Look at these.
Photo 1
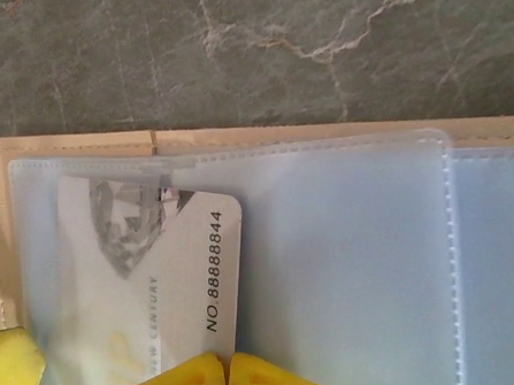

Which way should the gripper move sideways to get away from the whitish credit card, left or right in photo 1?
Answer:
Right
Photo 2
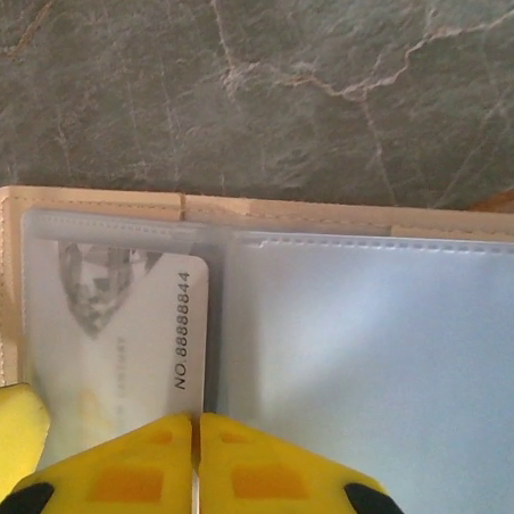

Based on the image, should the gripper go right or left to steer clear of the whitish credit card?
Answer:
Right
